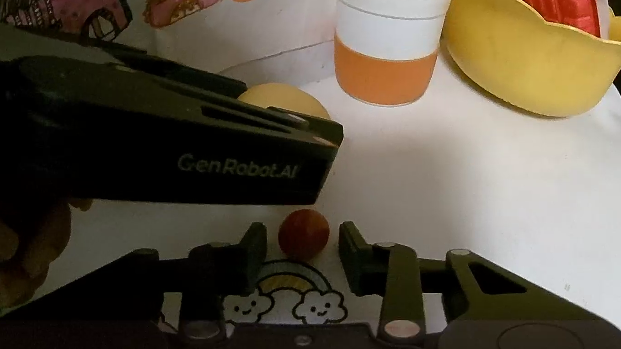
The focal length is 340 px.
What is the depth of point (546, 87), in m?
0.20
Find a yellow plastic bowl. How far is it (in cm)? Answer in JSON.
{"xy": [527, 62], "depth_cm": 19.7}
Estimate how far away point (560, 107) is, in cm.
21.3
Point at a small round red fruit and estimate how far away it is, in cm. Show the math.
Pixel: (303, 234)
Opposite edges: (285, 253), (322, 215)
Size in the image = sqrt((322 - 285)^2 + (253 - 215)^2) = 53 px
True size ≈ 2.6 cm
Distance = focal length * true size / size in the image = 340 * 2.6 / 53 = 16.7 cm
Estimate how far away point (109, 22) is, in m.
0.16
